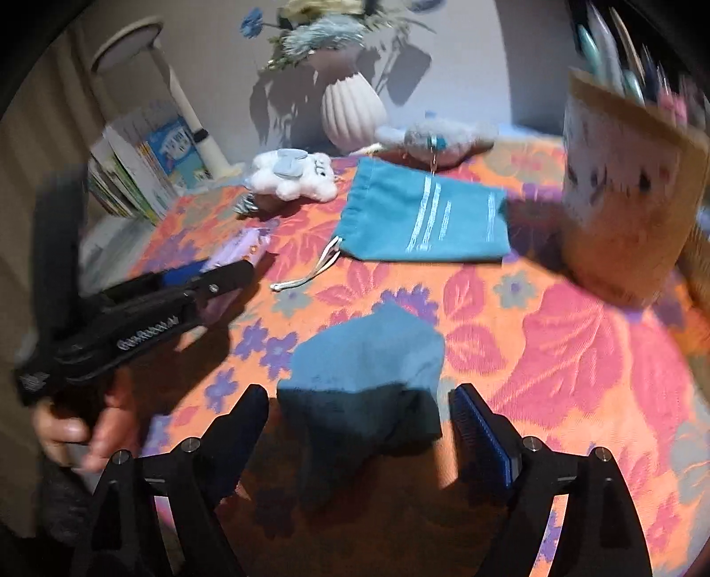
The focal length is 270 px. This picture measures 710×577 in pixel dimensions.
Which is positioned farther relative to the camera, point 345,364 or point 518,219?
point 518,219

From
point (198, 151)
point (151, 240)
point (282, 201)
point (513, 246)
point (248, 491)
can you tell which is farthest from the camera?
point (198, 151)

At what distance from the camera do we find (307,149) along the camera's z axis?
459 mm

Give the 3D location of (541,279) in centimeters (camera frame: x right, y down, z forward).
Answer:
(11.1, -2.2, 13.9)

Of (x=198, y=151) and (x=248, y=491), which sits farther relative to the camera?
(x=198, y=151)

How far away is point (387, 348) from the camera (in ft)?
0.440

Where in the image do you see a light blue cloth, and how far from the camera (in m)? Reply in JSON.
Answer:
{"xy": [368, 356], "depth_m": 0.136}

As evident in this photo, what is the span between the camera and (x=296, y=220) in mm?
258

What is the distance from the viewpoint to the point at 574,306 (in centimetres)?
12.1

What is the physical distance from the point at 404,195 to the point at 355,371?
14.1 centimetres

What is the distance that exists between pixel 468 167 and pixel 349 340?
225mm

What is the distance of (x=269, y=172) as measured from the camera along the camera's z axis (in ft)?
0.765

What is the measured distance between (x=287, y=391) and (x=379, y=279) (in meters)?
0.090

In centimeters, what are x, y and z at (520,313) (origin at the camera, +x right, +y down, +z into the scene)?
(8.9, -0.1, 13.1)

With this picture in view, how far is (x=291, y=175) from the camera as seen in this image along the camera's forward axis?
238mm

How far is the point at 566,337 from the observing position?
0.114m

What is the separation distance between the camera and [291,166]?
238 millimetres

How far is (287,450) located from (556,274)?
0.608ft
